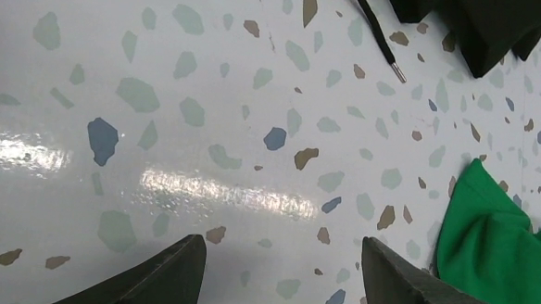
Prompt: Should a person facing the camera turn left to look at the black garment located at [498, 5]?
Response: yes

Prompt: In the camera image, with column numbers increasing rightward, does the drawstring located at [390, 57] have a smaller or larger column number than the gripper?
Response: larger

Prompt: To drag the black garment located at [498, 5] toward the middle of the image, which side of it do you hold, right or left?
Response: left

